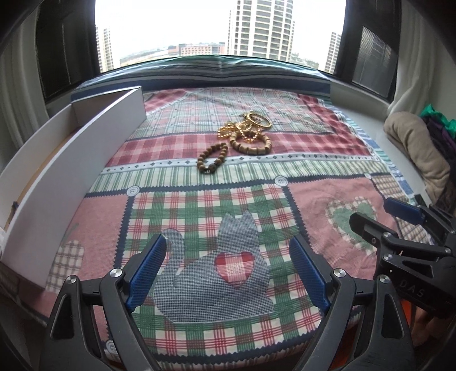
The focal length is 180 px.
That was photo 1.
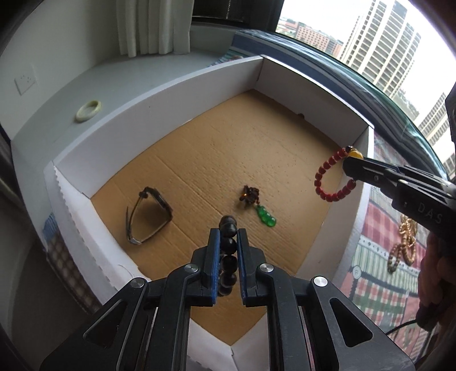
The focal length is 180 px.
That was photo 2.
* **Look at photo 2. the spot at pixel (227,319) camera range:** 16.5 centimetres
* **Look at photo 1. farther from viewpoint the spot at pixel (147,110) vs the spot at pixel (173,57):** the spot at pixel (173,57)
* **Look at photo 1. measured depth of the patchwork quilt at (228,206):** 24.5 centimetres
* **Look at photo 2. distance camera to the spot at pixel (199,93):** 26.7 centimetres
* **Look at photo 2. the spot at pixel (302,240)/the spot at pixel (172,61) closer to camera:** the spot at pixel (302,240)
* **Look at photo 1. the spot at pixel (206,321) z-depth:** 14.0 centimetres
